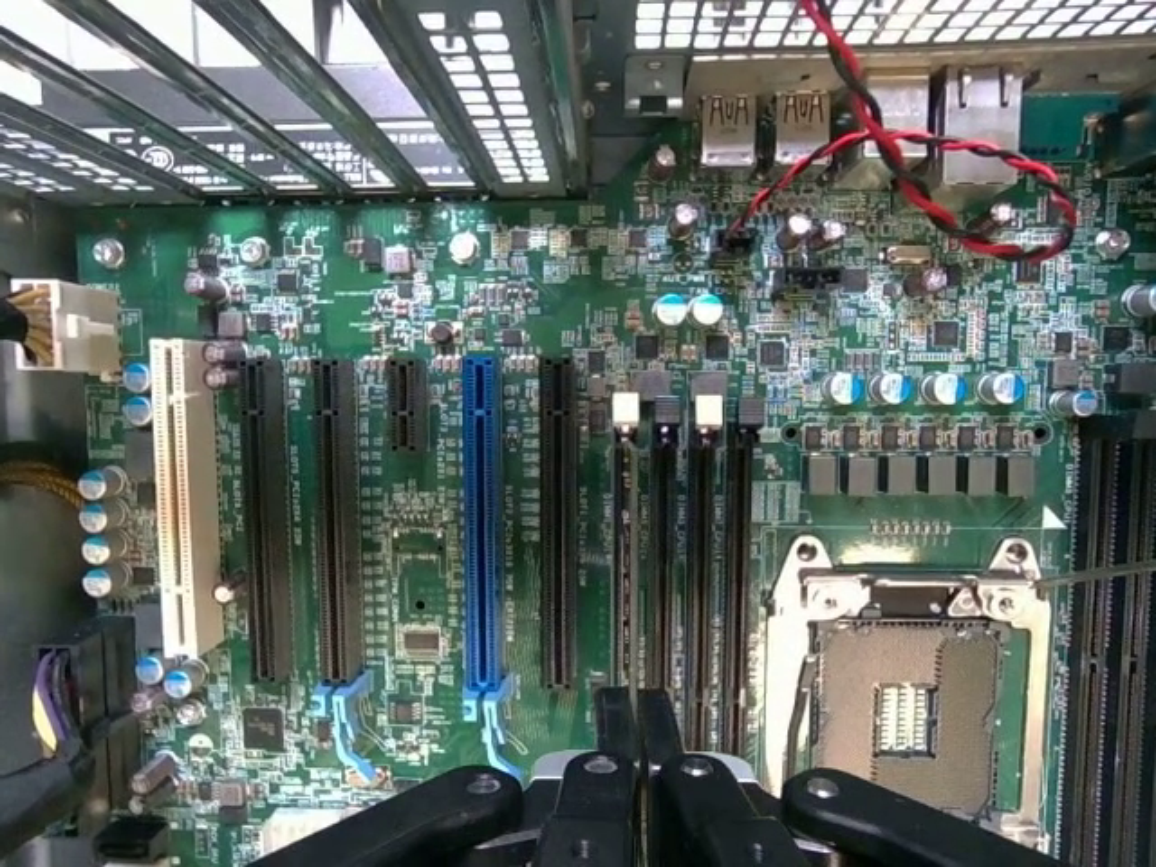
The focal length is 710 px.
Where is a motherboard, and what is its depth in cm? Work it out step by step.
Location: (452, 468)
Edge pixels: (91, 492), (1081, 472)
Apparent size = √((1081 − 91)² + (492 − 472)²) = 990 px
Real size ≈ 27.1 cm
Depth = focal length × real size ÷ apparent size = 710 × 27.1 ÷ 990 = 19.4 cm
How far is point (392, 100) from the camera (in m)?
0.132
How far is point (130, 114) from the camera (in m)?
0.135
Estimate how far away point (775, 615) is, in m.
0.196
